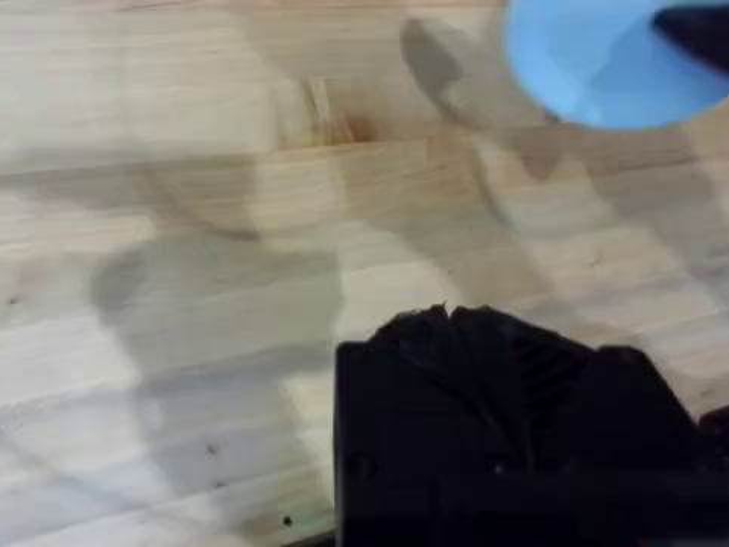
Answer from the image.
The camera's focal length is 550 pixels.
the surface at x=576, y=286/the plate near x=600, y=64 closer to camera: The plate near x=600, y=64
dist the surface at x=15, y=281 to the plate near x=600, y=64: 0.35 metres
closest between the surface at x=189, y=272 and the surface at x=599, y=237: The surface at x=189, y=272
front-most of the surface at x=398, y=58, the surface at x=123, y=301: The surface at x=123, y=301
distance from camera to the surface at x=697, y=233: 0.54 metres
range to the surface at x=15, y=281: 0.32 metres
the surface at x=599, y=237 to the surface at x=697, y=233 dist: 0.12 metres
